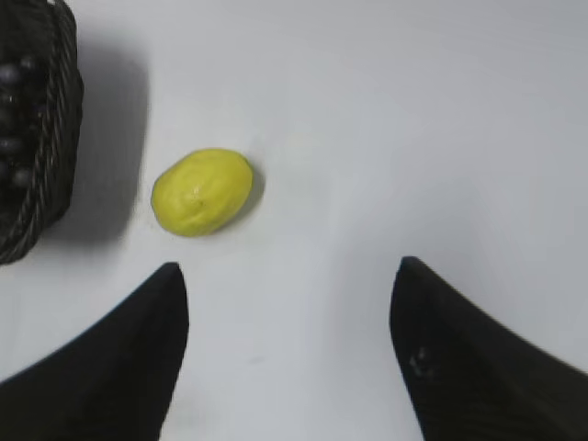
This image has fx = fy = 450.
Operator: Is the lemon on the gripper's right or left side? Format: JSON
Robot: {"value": "left"}
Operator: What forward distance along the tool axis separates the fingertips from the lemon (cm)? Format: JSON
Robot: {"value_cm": 19.7}
